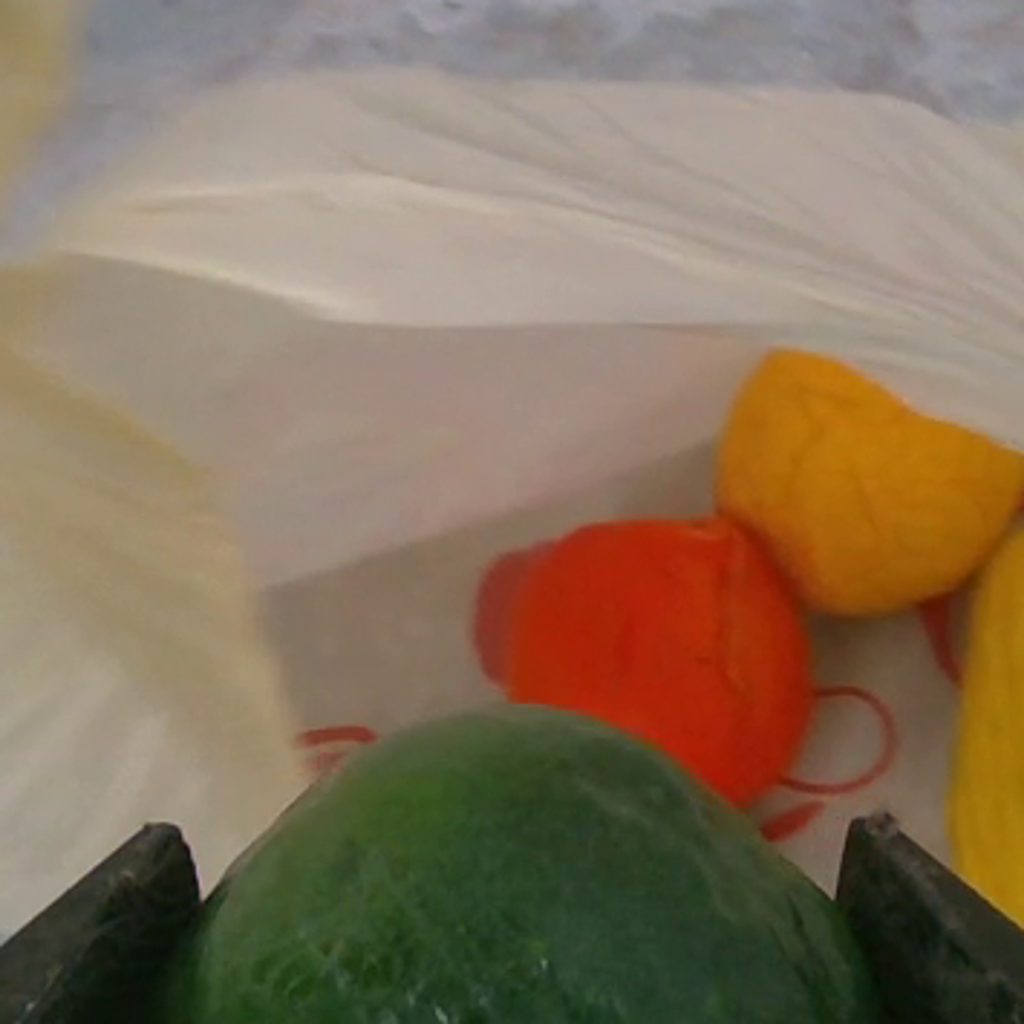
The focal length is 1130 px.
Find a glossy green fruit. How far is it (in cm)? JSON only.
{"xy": [512, 947], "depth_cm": 7.1}
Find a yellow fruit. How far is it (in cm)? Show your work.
Pixel: (875, 500)
Edge pixels: (725, 435), (978, 561)
Apparent size = √((978 - 725)² + (561 - 435)²) = 283 px
True size ≈ 6.4 cm
Distance = focal length × true size / apparent size = 1130 × 6.4 / 283 = 25.6 cm
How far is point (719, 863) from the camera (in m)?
0.08
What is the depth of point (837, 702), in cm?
28.4
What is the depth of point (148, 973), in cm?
8.2
